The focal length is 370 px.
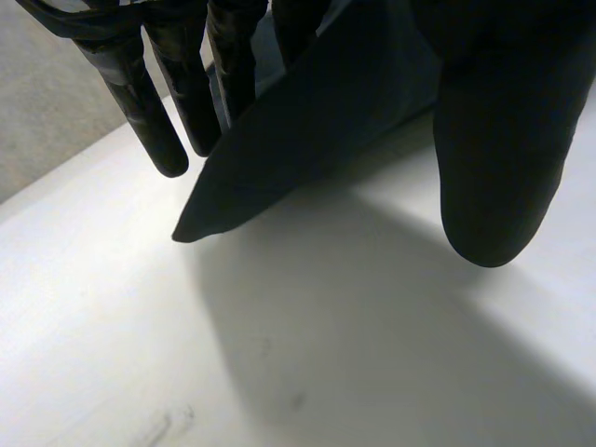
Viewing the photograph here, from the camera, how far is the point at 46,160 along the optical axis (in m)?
0.567

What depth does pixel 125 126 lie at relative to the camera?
57.5 centimetres

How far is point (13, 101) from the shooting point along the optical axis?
52.1 cm

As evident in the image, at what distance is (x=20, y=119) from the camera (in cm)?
53.3

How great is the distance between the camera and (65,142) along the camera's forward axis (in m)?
0.568

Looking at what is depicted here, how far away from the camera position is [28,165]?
0.561m

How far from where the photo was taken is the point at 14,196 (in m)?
0.561

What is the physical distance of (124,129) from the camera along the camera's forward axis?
556mm

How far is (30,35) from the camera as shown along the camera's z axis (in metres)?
0.498
